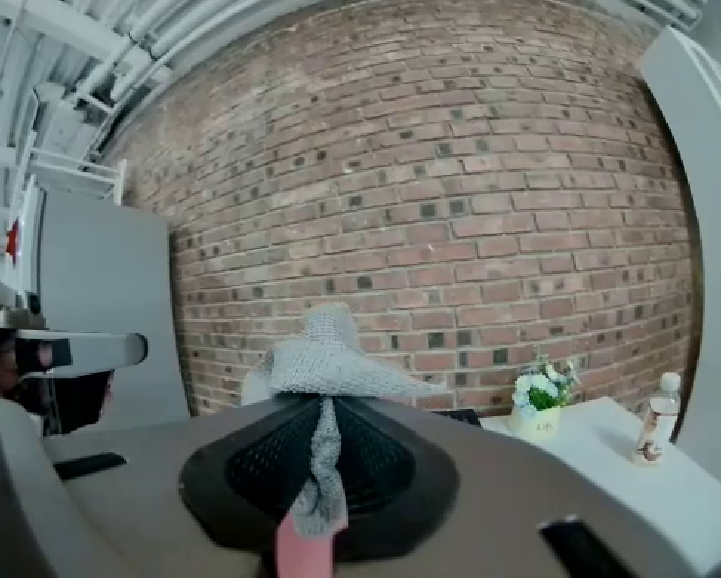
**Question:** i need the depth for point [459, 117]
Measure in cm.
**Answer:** 55 centimeters

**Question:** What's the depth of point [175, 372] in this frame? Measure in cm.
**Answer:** 68 centimeters

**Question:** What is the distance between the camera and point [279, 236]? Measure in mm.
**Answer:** 666 millimeters

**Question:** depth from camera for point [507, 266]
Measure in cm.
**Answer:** 55 centimeters

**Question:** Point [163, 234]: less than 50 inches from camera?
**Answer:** Yes

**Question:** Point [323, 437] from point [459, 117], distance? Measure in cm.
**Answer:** 80 centimeters

